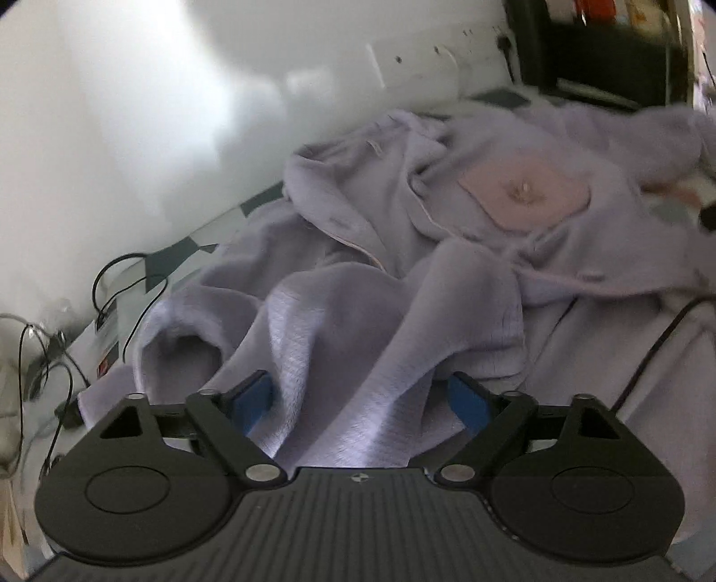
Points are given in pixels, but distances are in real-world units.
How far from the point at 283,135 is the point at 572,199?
39.1cm

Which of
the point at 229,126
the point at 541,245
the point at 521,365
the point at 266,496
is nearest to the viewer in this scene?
the point at 266,496

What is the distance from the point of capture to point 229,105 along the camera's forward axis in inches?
14.95

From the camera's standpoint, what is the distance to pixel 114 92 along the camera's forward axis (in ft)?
0.927

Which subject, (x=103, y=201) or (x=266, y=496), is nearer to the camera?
(x=266, y=496)

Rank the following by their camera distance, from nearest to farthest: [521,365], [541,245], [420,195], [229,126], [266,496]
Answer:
[266,496], [521,365], [541,245], [420,195], [229,126]

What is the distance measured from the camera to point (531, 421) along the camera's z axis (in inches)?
3.16

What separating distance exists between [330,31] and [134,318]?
0.486 m

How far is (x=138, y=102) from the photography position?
1.019 feet

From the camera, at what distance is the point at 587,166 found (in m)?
0.282

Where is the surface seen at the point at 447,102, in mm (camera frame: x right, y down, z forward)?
(155, -346, 513)

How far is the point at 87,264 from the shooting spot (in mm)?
395

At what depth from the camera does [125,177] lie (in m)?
0.363

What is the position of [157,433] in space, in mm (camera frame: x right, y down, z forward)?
(-50, 33, 65)

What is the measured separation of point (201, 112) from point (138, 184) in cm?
13.6

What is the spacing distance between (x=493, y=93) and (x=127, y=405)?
26.80 inches

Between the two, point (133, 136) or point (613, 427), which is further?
point (133, 136)

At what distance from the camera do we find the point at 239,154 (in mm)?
430

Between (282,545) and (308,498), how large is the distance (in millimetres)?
12

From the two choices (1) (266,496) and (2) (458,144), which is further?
(2) (458,144)

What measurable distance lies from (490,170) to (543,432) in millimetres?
310

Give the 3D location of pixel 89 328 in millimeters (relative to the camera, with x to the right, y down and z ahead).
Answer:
(-437, 52, 405)

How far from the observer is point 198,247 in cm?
42.8
